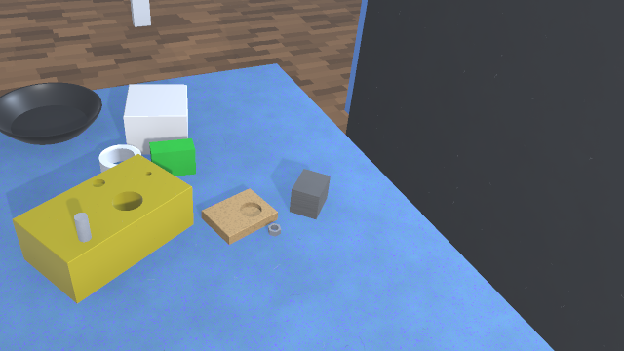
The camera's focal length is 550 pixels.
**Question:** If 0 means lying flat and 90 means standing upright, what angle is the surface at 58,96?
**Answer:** 49 degrees

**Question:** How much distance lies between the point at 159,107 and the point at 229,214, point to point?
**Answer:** 18 cm

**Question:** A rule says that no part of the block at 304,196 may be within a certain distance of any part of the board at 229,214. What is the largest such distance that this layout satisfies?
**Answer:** 2 cm

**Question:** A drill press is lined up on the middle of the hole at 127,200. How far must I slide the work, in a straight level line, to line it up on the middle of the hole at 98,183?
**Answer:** 4 cm

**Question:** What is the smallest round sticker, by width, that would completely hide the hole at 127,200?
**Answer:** 3 cm

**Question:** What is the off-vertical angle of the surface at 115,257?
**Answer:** 0 degrees

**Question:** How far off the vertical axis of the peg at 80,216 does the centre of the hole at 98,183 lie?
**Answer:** 8 cm

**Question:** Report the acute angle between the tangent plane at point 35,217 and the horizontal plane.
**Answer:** 0 degrees

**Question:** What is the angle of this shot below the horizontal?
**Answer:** 37 degrees

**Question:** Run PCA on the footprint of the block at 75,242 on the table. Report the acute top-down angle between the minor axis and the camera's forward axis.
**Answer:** 54 degrees

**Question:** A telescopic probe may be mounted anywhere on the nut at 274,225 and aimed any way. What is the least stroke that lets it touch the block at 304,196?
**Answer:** 3 cm

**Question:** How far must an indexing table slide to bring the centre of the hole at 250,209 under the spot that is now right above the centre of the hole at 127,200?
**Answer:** 13 cm

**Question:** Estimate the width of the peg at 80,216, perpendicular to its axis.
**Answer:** 1 cm

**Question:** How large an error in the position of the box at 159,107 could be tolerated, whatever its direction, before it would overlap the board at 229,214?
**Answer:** 11 cm

